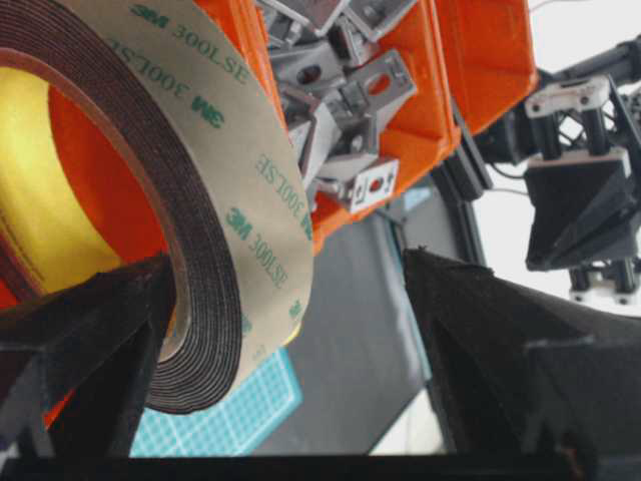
Question: For this image, determine the depth of the point at [201, 200]. [centimetres] Tell me briefly.
Answer: Maybe 12.0 cm.

Question: Which is nearer in depth, point [56, 173] or point [84, 437]? Tell me briefly.
Answer: Looks like point [84, 437].

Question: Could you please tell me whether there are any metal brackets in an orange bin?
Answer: Yes, there are several silver metal brackets in an orange bin.

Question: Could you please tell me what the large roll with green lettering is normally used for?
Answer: Sticking things together

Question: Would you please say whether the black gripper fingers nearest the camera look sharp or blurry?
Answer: The black gripper fingers look blurry and out of focus.

